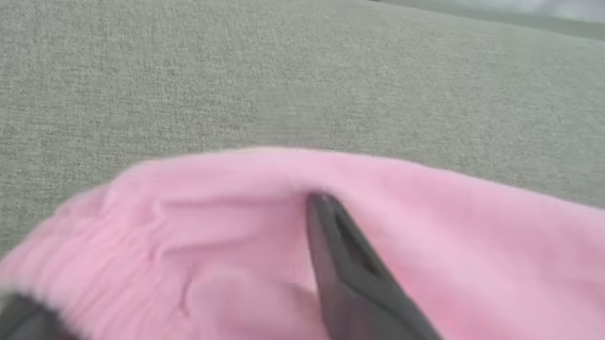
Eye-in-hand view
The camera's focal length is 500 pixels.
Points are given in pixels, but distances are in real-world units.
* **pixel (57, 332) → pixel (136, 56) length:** 14.4 cm
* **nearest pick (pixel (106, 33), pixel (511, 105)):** Pixel (106, 33)
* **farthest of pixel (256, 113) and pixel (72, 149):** Pixel (256, 113)
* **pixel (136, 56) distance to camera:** 19.3 cm
